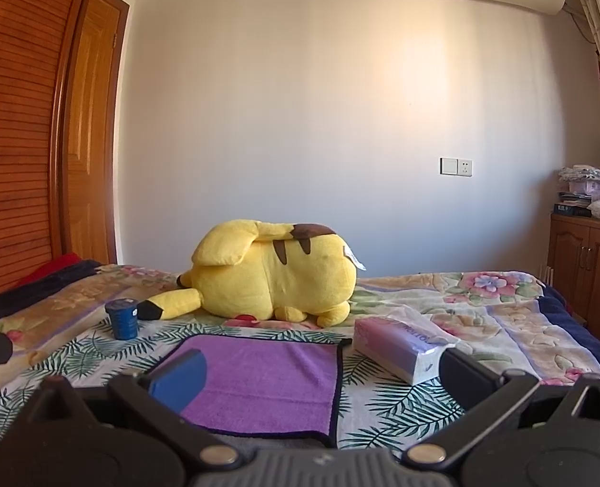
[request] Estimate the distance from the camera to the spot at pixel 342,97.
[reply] 1.69 m.
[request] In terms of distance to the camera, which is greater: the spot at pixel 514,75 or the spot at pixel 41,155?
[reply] The spot at pixel 514,75.
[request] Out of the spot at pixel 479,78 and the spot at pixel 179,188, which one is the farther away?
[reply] The spot at pixel 179,188.
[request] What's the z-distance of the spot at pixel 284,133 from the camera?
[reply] 1.76 m.
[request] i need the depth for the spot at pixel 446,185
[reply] 1.67 m.
